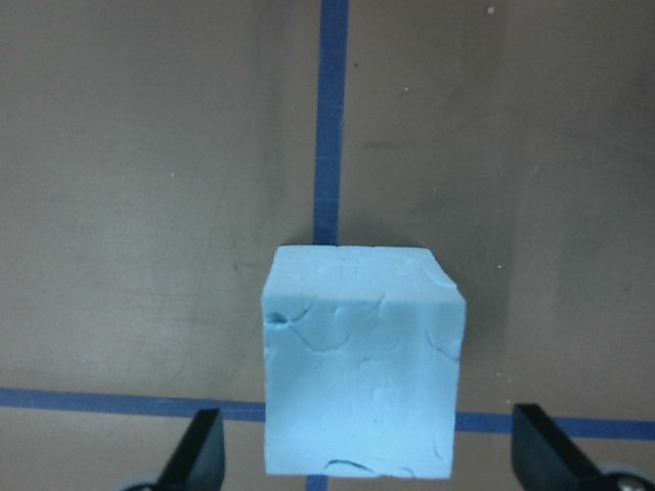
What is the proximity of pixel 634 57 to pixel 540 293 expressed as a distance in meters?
0.09

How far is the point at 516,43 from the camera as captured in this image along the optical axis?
171 millimetres

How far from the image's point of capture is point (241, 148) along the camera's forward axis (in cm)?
18.4

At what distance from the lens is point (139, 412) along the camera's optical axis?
0.21 m

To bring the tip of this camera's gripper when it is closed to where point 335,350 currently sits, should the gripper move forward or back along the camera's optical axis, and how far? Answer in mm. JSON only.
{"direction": "back", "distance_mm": 20}

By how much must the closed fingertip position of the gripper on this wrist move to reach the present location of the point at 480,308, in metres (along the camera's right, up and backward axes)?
(0.051, 0.032, -0.037)

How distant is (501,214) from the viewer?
0.19 meters

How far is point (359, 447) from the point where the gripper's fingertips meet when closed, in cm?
1.4

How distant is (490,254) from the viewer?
0.19 meters

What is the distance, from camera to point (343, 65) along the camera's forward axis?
175mm

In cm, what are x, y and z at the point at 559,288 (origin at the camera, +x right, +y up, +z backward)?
(9.4, -1.8, -19.4)

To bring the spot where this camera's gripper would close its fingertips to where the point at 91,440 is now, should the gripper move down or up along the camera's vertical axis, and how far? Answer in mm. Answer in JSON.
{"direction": "down", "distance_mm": 33}

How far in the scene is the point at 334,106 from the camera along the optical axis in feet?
0.59

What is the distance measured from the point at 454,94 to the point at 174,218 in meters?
0.12

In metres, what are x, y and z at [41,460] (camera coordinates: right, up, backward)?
(-0.136, -0.102, -0.224)

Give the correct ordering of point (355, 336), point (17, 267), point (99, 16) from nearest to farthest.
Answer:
point (355, 336)
point (99, 16)
point (17, 267)

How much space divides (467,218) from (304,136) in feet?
0.23

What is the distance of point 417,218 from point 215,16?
10.6cm

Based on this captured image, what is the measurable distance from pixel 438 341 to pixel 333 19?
118 mm

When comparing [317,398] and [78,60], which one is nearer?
[317,398]

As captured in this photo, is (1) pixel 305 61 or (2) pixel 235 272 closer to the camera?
(1) pixel 305 61

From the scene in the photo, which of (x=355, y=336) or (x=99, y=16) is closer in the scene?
(x=355, y=336)

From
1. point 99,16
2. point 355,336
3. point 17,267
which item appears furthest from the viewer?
point 17,267

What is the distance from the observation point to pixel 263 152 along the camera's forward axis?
184mm

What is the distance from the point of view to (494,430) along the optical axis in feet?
0.69

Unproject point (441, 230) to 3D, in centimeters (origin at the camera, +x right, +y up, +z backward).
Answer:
(4.5, 0.6, -18.9)

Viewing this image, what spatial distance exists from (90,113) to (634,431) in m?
0.26
